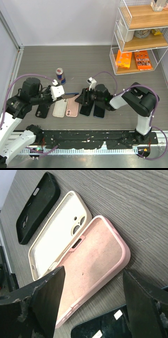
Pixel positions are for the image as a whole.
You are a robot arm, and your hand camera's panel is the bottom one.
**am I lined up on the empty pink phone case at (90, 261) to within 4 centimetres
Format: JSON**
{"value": true}

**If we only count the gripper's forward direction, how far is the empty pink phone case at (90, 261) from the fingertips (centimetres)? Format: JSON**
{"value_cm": 3.0}

